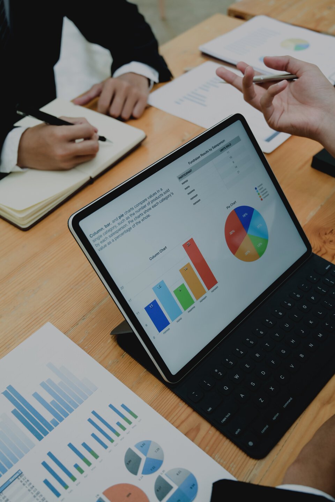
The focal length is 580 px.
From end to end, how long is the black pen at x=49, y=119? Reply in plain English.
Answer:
The length of the black pen at x=49, y=119 is about 15.2 centimetres.
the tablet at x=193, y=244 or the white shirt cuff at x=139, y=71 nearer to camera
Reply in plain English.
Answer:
Of the two, the tablet at x=193, y=244 and the white shirt cuff at x=139, y=71, the one nearest the camera is the tablet.
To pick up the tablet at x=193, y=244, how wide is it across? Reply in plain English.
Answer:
The width of the tablet at x=193, y=244 is 26.2 centimetres.
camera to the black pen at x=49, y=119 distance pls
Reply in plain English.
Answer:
The depth of the black pen at x=49, y=119 is 87.4 centimetres.
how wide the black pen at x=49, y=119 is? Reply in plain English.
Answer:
In reality, the black pen at x=49, y=119 is 1.3 centimetres wide.
